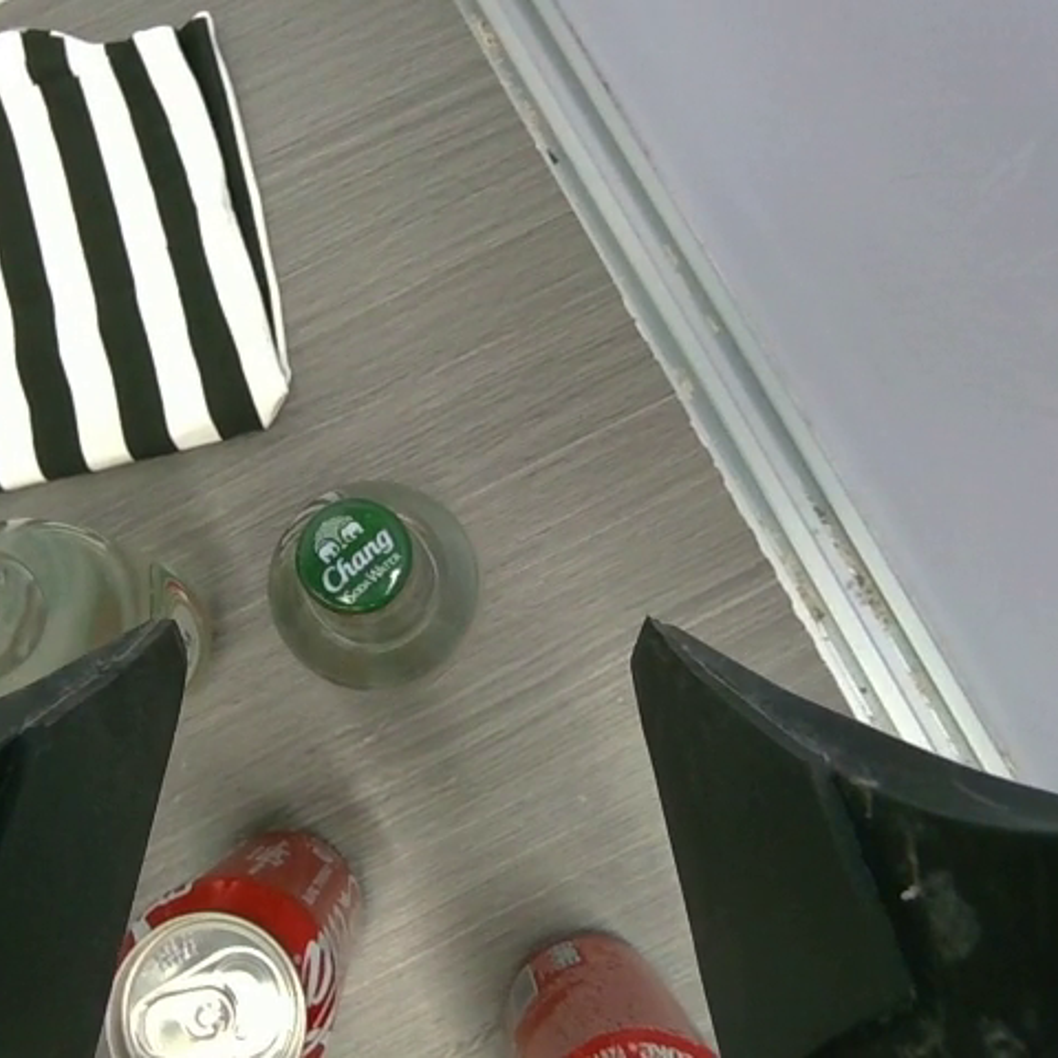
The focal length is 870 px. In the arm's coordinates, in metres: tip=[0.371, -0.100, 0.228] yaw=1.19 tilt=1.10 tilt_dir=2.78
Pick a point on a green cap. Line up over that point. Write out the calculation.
Green cap: pixel (353, 549)
Where the gripper would land: (421, 680)
Gap right in the picture ≈ -0.014 m
Gap up in the picture ≈ 0.025 m
Picture right, in the arm's axes = (cos(yaw), sin(yaw)) = (cos(1.19), sin(1.19)) = (0.372, 0.928)
Picture up, in the arm's axes = (-sin(yaw), cos(yaw)) = (-0.928, 0.372)
Move = gap right × picture right + gap up × picture up = -0.014 × (0.372, 0.928) + 0.025 × (-0.928, 0.372) = (-0.028, -0.004) m
Target = tip + move = (0.371, -0.100) + (-0.028, -0.004) = (0.343, -0.104) m
Length of the move = √((-0.028)² + (-0.004)²) = 0.028 m
Already lined up (within 0.02 m)? 0.028 ≥ 0.02, so no
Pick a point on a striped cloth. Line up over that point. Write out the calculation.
Striped cloth: pixel (1, 285)
Where the gripper would land: (421, 680)
Gap right in the picture ≈ -0.190 m
Gap up in the picture ≈ 0.178 m
Picture right, in the arm's axes = (cos(yaw), sin(yaw)) = (cos(1.19), sin(1.19)) = (0.372, 0.928)
Picture up, in the arm's axes = (-sin(yaw), cos(yaw)) = (-0.928, 0.372)
Move = gap right × picture right + gap up × picture up = -0.190 × (0.372, 0.928) + 0.178 × (-0.928, 0.372) = (-0.236, -0.110) m
Target = tip + move = (0.371, -0.100) + (-0.236, -0.110) = (0.135, -0.210) m
Length of the move = √((-0.236)² + (-0.110)²) = 0.260 m
Already lined up (within 0.02 m)? 0.260 ≥ 0.02, so no
